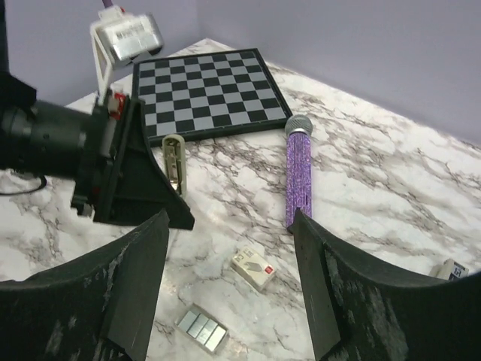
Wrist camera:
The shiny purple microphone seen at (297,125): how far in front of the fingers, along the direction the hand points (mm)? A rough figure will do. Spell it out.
three hundred thirty-two millimetres
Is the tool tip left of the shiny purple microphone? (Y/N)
Y
